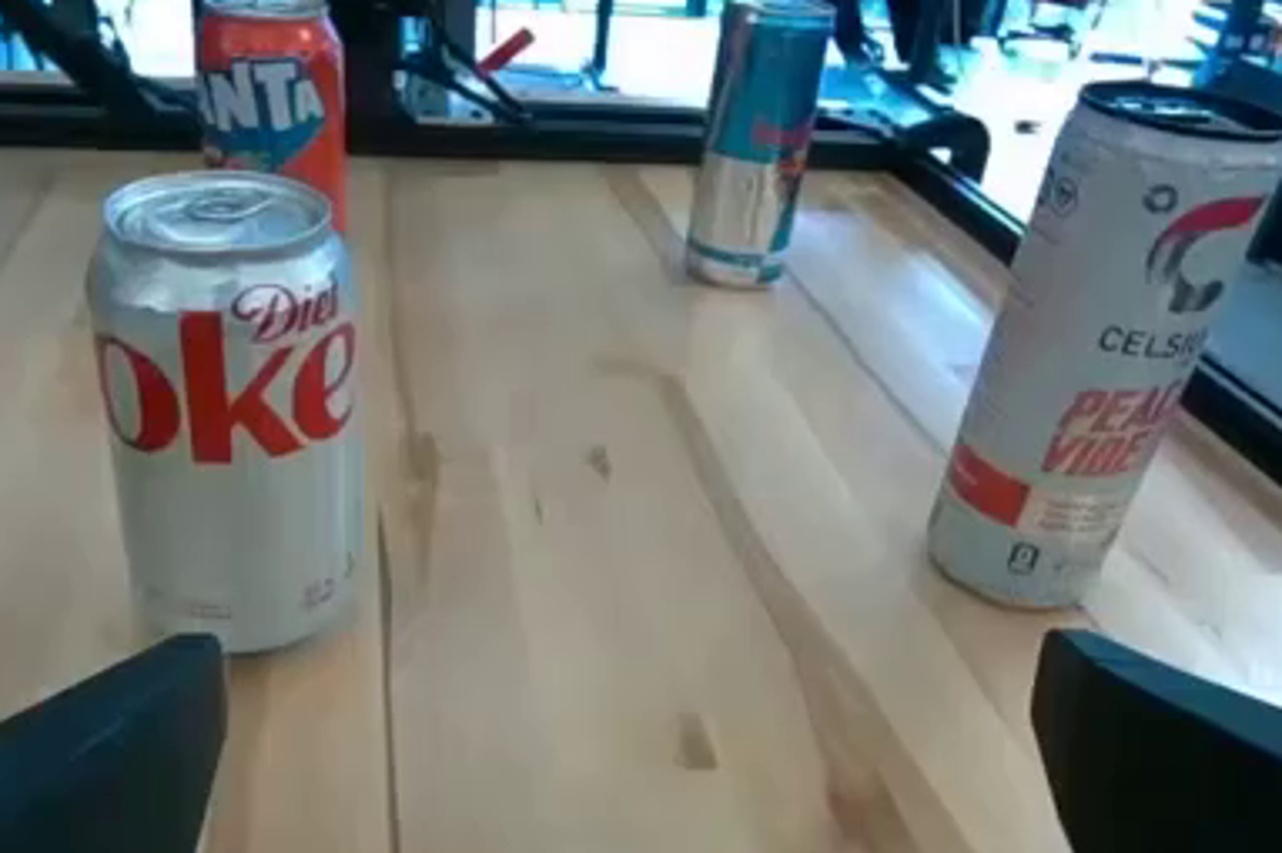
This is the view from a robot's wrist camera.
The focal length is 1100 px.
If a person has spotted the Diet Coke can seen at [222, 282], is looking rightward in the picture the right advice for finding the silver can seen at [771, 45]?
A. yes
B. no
A

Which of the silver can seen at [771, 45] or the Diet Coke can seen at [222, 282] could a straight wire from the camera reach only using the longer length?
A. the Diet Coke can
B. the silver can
B

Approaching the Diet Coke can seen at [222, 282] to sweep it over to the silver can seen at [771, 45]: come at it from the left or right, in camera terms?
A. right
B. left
B

